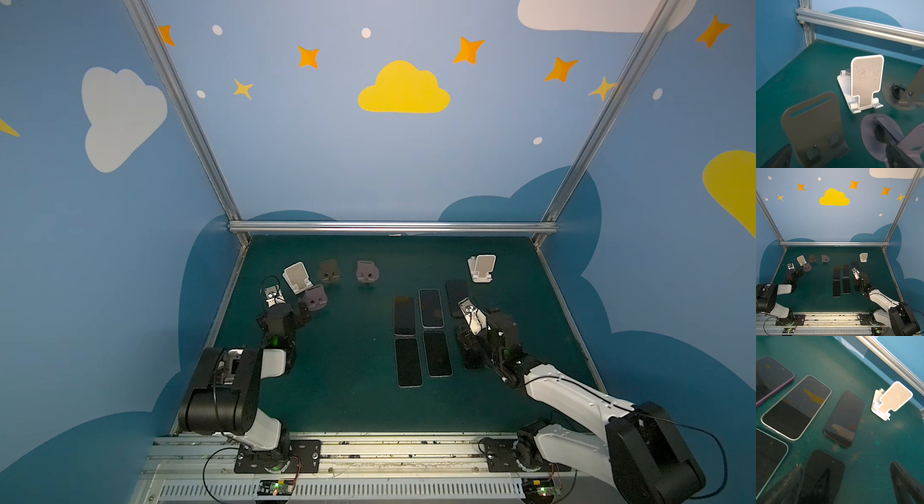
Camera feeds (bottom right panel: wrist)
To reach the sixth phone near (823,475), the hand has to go left.
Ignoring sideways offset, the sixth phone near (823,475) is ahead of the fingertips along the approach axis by 3.9 cm.
